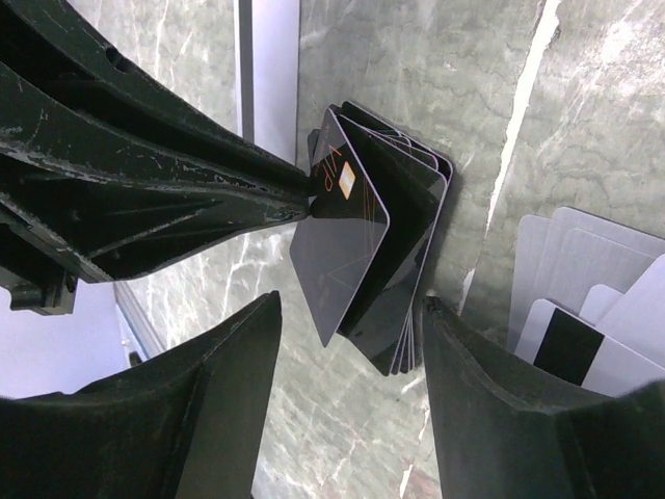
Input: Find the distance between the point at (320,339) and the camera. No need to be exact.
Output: About 20 centimeters
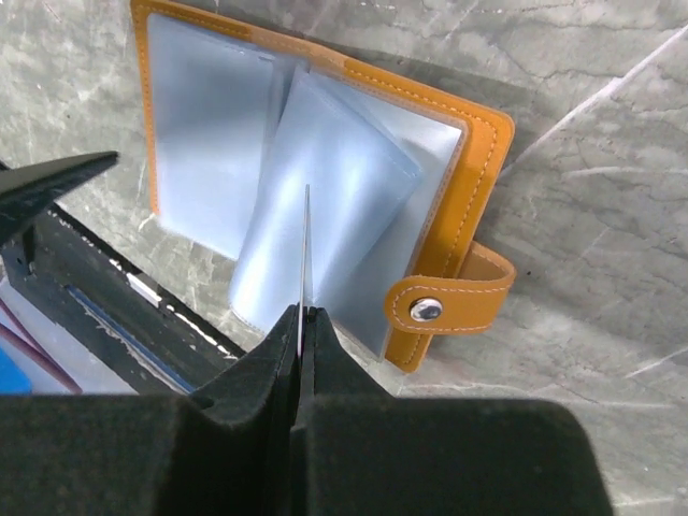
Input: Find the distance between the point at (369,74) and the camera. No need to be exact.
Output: About 14 centimeters
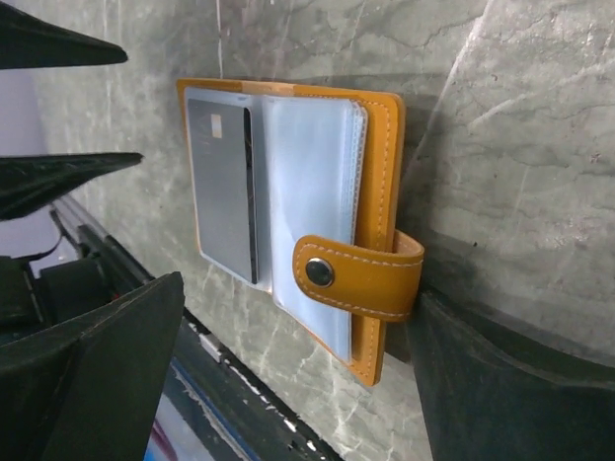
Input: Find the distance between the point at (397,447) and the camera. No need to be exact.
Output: About 18 centimeters
